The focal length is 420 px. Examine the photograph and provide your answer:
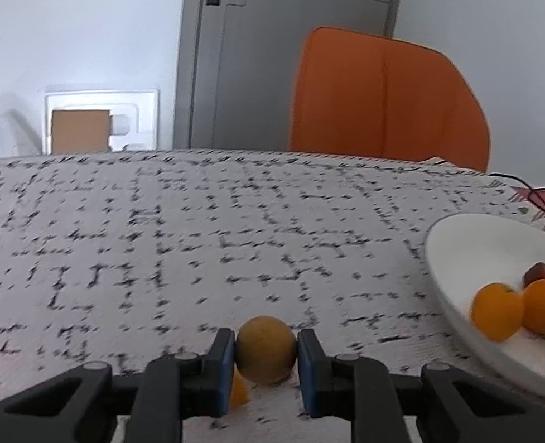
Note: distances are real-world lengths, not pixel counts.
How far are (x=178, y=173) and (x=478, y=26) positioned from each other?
1.206m

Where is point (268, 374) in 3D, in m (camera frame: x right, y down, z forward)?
(-0.001, 0.051, 0.131)

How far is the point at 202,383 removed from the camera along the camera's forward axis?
0.308 ft

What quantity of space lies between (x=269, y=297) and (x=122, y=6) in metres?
1.485

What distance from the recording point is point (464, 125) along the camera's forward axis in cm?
78.9

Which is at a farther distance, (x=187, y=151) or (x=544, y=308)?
(x=187, y=151)

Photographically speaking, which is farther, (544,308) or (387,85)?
(387,85)

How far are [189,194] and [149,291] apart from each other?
0.445 feet

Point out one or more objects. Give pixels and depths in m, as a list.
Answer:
- white ceramic plate (457,248): 0.295 m
- round yellow-brown fruit (265,357): 0.131 m

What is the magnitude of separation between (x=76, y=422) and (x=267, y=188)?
0.332 meters

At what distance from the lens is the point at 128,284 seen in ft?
0.800

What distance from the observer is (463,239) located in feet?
0.995

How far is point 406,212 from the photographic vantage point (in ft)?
1.265

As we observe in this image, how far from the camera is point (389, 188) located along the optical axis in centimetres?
42.6

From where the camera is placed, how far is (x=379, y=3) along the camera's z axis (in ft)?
5.051

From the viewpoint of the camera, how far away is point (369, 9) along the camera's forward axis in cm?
154.9

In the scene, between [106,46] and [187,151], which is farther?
[106,46]

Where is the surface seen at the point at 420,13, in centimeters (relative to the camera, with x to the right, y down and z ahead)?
(58.1, -82.5, 141.9)
